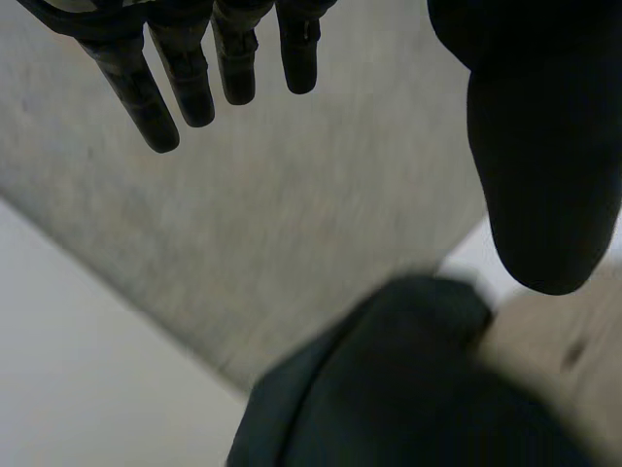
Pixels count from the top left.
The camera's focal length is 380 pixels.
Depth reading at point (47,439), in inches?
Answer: 14
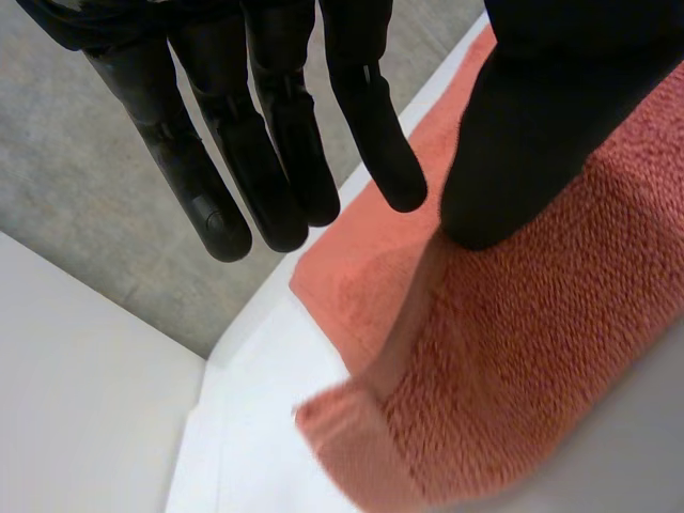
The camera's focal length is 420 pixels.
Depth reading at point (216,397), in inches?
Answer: 16
